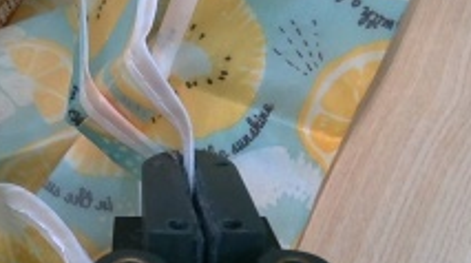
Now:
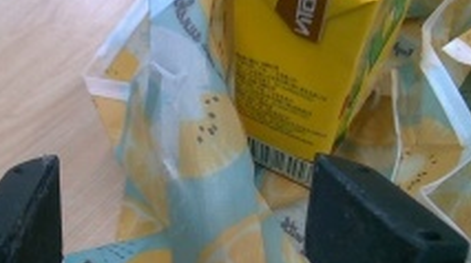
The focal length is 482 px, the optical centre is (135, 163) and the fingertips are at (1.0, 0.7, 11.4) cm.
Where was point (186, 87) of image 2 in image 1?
out of view
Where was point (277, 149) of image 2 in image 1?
out of view
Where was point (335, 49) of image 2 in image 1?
out of view
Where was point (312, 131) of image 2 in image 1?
out of view
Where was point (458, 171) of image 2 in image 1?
out of view
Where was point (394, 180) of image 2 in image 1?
[83, 10]
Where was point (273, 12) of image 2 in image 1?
out of view
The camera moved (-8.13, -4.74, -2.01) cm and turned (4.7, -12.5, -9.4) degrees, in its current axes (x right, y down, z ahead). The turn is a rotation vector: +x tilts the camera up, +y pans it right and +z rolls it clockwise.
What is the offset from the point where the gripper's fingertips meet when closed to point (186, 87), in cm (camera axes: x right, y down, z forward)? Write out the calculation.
In image 1: out of view, so can't triangulate
Depth: about 13.4 cm
Right of the camera = (x - centre x) * depth / focal length = (186 - 135) * 13.4 / 482 = 1.4 cm
Down from the camera = (y - centre y) * depth / focal length = (87 - 163) * 13.4 / 482 = -2.1 cm
From the fingertips = (right, down, depth) - fingertips = (1.4, -2.1, 13.4) - (1.0, 0.7, 11.4) = (0.4, -2.8, 2.0) cm
Between the fingers? no
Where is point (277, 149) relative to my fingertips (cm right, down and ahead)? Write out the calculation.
In image 1: out of view, so can't triangulate
Depth: about 19.7 cm
Right of the camera = (x - centre x) * depth / focal length = (277 - 135) * 19.7 / 482 = 5.8 cm
Down from the camera = (y - centre y) * depth / focal length = (149 - 163) * 19.7 / 482 = -0.6 cm
From the fingertips = (right, down, depth) - fingertips = (5.8, -0.6, 19.7) - (1.0, 0.7, 11.4) = (4.8, -1.3, 8.3) cm
Between the fingers? no
